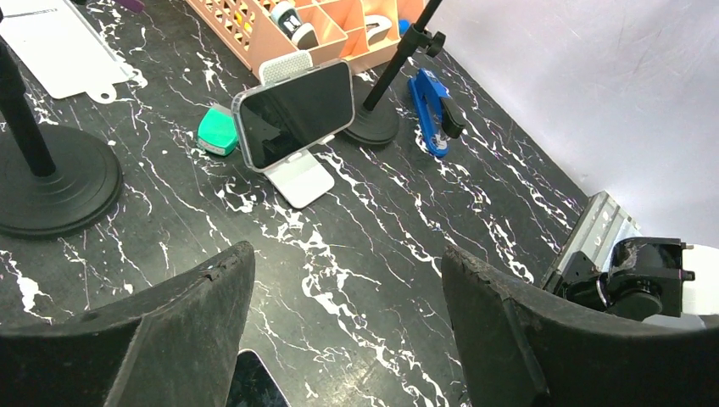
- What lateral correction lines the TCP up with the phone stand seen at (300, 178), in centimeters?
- 5.9 cm left
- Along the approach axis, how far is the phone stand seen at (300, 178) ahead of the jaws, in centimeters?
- 21.8 cm
